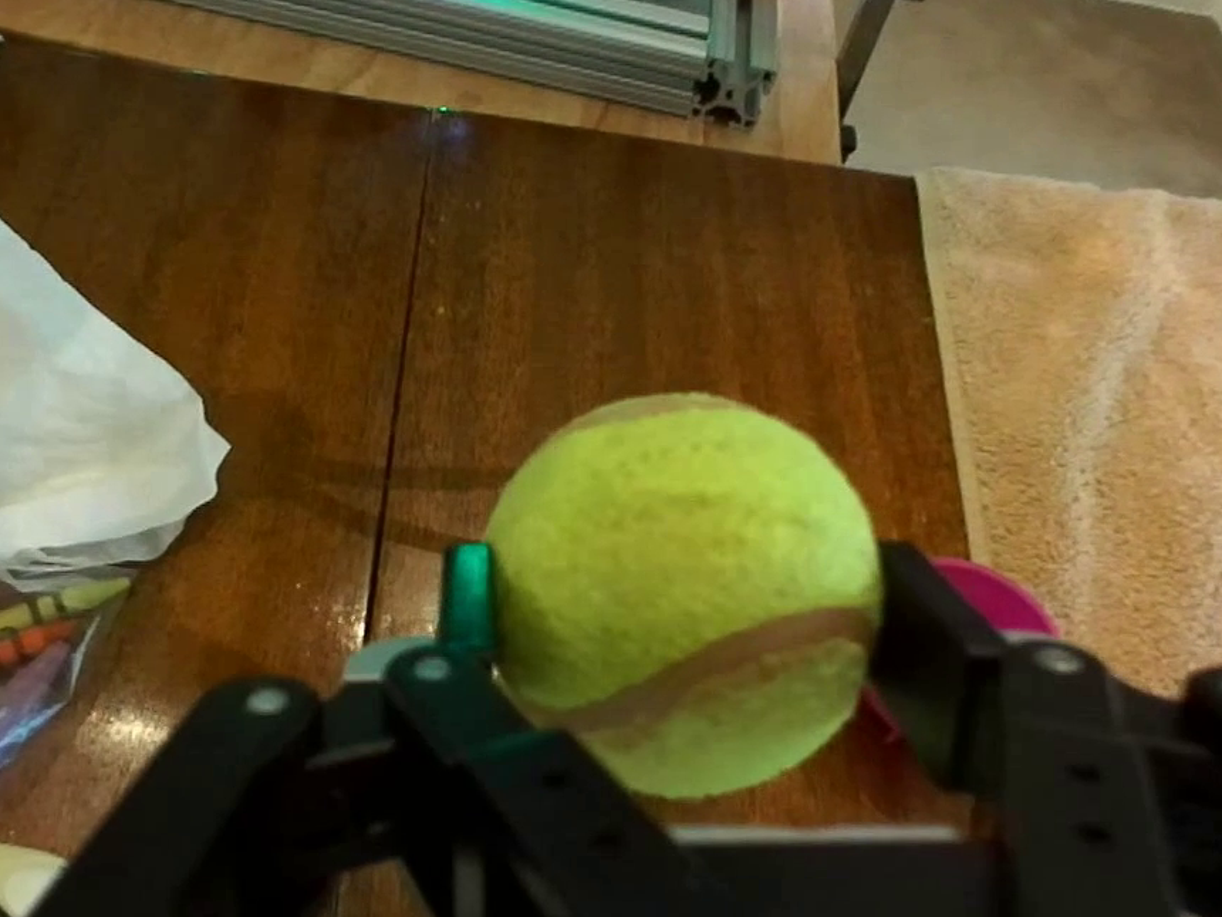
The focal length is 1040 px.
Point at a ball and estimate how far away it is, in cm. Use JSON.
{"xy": [685, 573], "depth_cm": 13.6}
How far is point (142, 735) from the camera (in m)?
0.285
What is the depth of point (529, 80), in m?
0.503
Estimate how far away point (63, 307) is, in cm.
35.3
